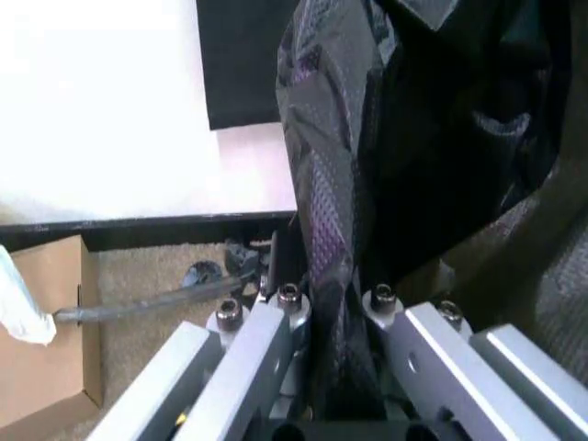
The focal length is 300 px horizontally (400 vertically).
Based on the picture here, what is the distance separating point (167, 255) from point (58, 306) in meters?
0.16

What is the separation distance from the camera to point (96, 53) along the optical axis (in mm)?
327

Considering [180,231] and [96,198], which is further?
[180,231]

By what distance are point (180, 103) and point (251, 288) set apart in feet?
0.79

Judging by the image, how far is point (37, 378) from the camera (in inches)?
13.23

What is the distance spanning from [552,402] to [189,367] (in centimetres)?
7.9

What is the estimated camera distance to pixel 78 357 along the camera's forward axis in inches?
14.04

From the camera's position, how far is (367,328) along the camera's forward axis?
3.61 inches

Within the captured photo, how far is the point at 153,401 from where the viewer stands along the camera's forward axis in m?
0.06

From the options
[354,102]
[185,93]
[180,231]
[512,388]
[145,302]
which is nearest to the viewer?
[512,388]

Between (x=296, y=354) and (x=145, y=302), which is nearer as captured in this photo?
(x=296, y=354)

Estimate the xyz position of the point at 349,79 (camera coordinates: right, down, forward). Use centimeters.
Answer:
(1.7, -3.3, 9.2)

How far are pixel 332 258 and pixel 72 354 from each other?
0.40 metres

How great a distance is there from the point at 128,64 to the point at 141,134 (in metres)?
0.07

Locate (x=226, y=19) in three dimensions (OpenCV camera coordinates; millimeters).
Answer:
(-67, -153, 297)

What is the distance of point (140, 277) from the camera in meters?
0.48

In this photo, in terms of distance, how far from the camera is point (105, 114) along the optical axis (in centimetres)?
36.8

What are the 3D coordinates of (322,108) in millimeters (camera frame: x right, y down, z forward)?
(9, -27, 95)

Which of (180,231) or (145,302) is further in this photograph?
(180,231)

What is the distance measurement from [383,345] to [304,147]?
5.2 cm

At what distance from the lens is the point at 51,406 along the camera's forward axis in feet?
1.08

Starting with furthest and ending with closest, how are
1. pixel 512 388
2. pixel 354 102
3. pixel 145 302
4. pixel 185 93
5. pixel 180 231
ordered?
1. pixel 180 231
2. pixel 145 302
3. pixel 185 93
4. pixel 354 102
5. pixel 512 388

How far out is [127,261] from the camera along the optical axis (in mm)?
491
